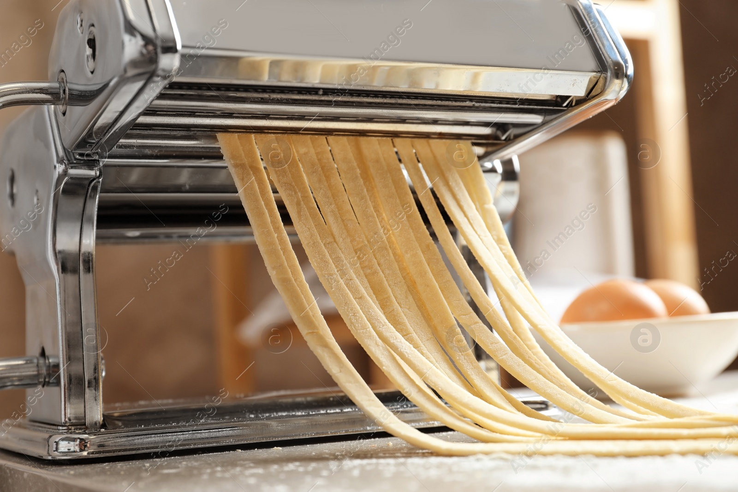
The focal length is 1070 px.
what is distance between pixel column 412, row 385 and the brown egg located at column 615, row 303
=> 221 mm
Say the depth of the brown egg located at column 615, row 303.
=> 588 mm
How far away does pixel column 596, row 339 sit from the point where this was shot?
=> 534 mm
